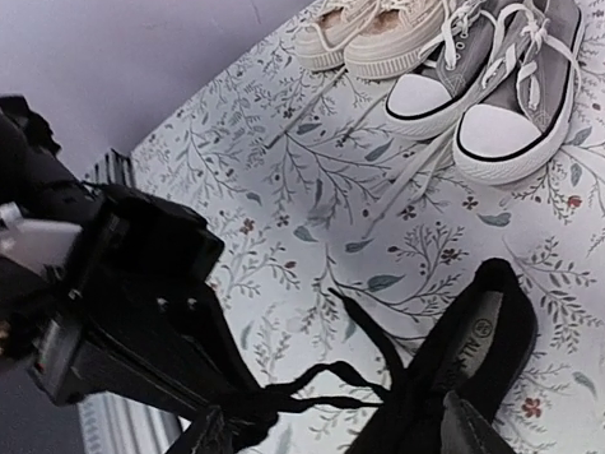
**I'd like to know the vertical offset, gripper frame, from my fingers' line to the black shoe at pixel column 389, row 444.
(A) down by 0.134 m
(B) up by 0.134 m**
A

**To grab the black shoe at pixel column 389, row 444, do I steer left or right?
(A) right
(B) left**
A

**how far forward along the gripper's axis is the black shoe at pixel column 389, row 444 relative to the finger tips
(A) 0.343 m
(B) 0.709 m
(C) 0.080 m
(D) 0.166 m**
C

